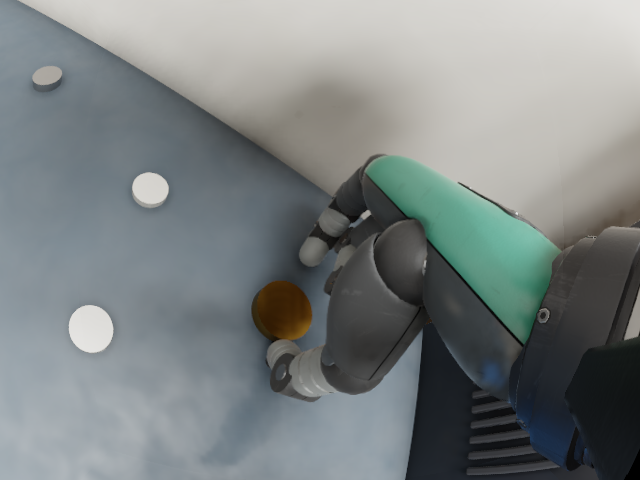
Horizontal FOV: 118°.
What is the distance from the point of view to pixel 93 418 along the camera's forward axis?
112 mm

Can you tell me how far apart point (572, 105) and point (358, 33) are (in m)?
0.176

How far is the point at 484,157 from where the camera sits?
23.1 cm

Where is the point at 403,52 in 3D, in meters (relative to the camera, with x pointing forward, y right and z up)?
(0.188, 0.059, 0.133)

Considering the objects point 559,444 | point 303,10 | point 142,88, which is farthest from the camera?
point 142,88

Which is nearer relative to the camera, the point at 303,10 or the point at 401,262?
the point at 401,262

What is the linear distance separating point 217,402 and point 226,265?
90mm

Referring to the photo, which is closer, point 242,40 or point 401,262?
point 401,262

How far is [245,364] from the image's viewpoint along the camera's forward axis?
179 mm

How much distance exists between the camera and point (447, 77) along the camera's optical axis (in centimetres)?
19.2

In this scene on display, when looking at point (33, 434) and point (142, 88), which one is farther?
point (142, 88)

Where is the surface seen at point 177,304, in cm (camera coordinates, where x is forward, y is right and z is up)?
(17.1, -8.6, -3.9)

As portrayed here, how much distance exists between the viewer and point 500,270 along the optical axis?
0.221 feet

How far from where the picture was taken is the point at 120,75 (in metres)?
0.216

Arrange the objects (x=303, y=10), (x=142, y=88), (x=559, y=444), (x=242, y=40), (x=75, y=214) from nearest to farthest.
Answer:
1. (x=559, y=444)
2. (x=75, y=214)
3. (x=303, y=10)
4. (x=242, y=40)
5. (x=142, y=88)

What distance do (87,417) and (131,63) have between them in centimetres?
29.6

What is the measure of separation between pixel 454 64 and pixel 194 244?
0.222 m

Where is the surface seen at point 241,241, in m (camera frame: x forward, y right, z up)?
(0.220, -0.057, -0.001)

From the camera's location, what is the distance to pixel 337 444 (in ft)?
0.603

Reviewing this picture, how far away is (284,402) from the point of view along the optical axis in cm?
18.0

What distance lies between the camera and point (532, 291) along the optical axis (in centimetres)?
6.0

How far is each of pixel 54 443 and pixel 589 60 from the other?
412 mm

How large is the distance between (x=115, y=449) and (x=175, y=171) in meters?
0.190
